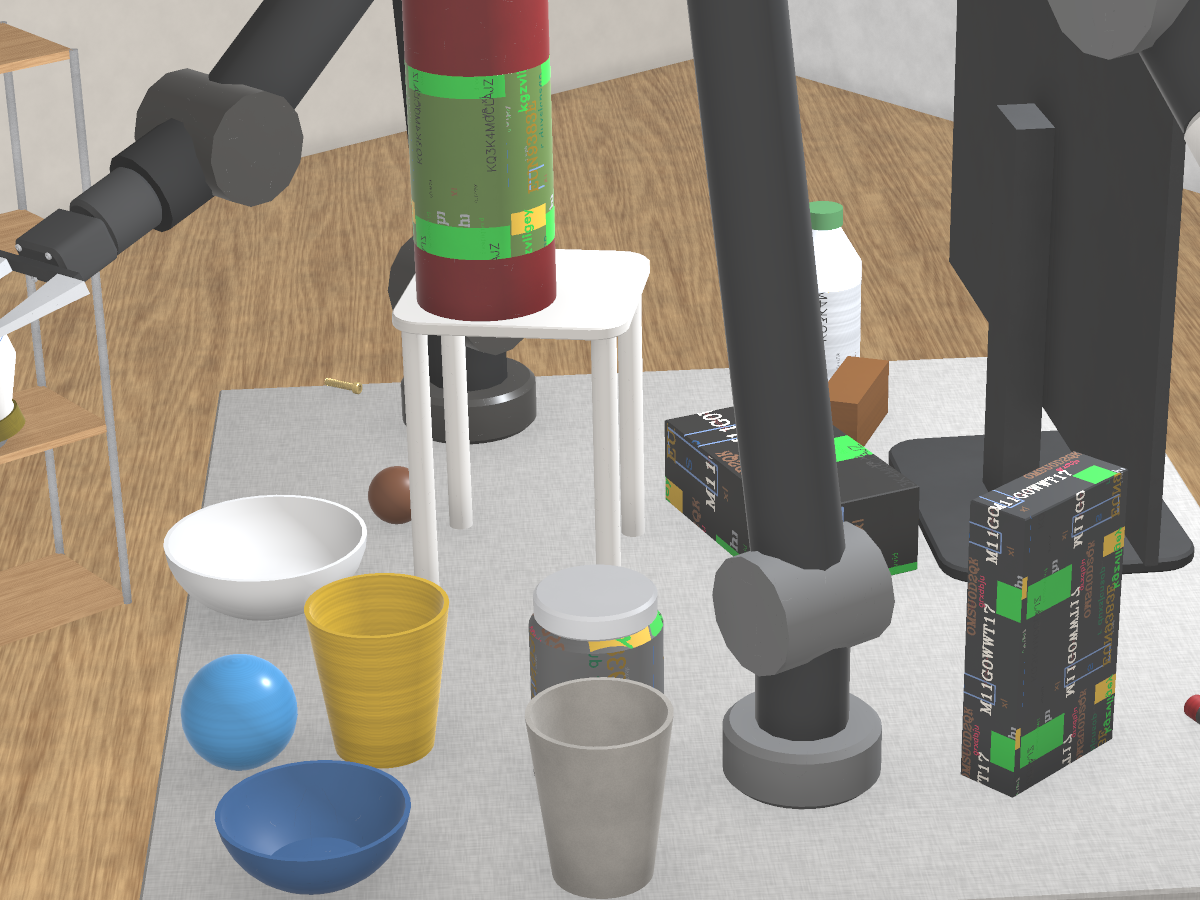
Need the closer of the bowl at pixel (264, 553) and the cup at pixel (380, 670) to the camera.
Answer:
the cup
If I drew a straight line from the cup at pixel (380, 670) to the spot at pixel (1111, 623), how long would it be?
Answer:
0.42m
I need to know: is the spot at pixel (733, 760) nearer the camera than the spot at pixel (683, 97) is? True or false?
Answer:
true
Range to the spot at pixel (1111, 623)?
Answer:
1.59m
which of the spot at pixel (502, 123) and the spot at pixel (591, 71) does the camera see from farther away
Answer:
the spot at pixel (591, 71)
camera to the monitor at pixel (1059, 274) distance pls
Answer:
1.80m
